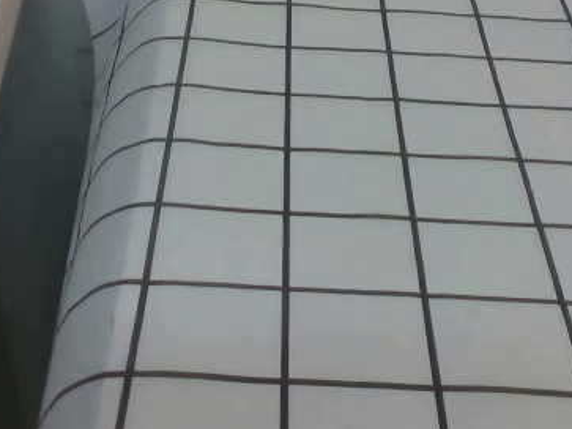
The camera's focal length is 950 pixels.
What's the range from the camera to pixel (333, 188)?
15.5in
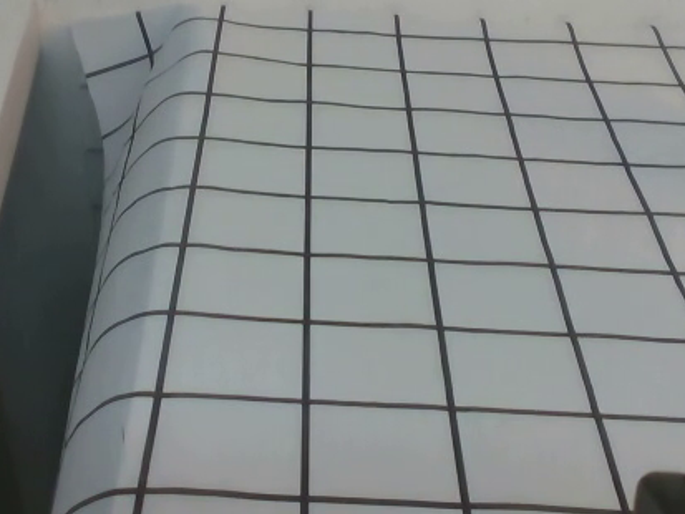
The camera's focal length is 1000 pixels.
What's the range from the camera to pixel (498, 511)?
12.5in
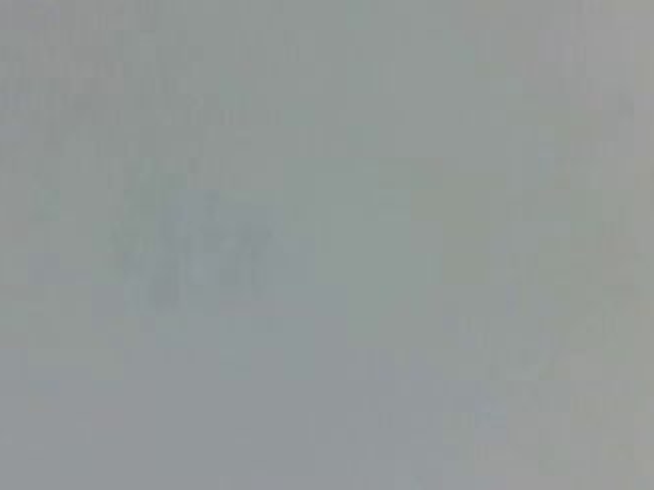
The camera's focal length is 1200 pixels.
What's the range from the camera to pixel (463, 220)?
11.6in
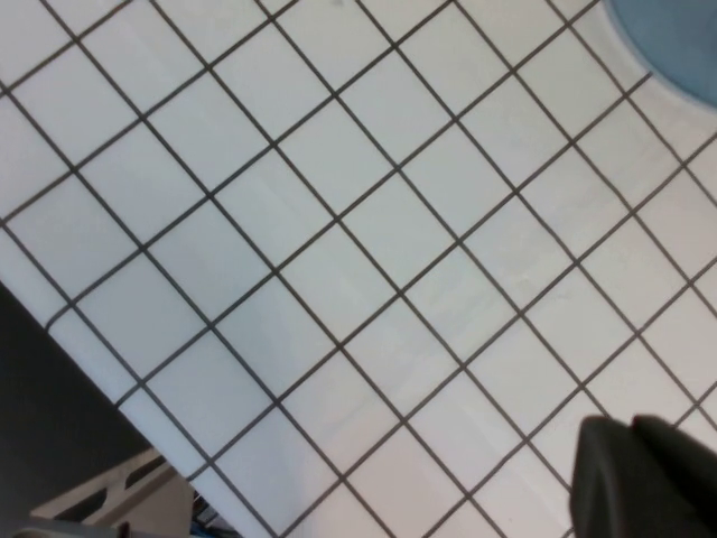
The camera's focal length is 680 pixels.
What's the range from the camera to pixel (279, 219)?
13.2in
